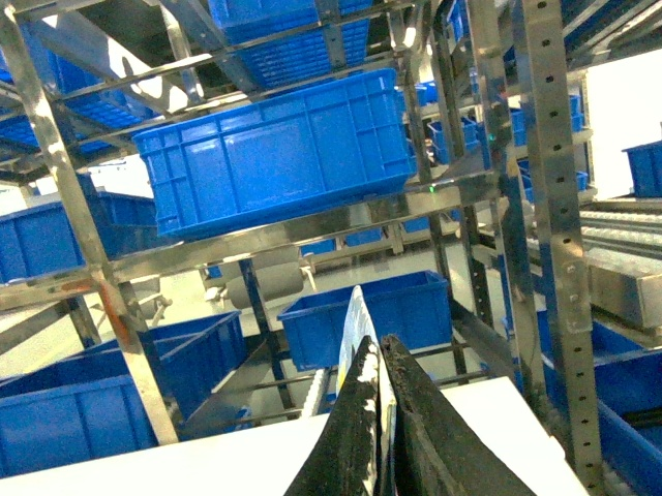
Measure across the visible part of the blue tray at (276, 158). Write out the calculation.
Real size ≈ 38.5 cm
Opposite edges: (153, 189), (401, 127)
Apparent size = √((401 − 153)² + (189 − 127)²) = 256 px
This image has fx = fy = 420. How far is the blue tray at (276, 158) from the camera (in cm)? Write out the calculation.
Distance = focal length × real size ÷ apparent size = 420 × 38.5 ÷ 256 = 63.2 cm
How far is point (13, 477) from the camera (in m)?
0.76
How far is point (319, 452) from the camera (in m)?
0.06
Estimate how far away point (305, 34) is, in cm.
83.8
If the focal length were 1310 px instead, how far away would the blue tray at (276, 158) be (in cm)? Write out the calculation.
Distance = focal length × real size ÷ apparent size = 1310 × 38.5 ÷ 256 = 197.0 cm
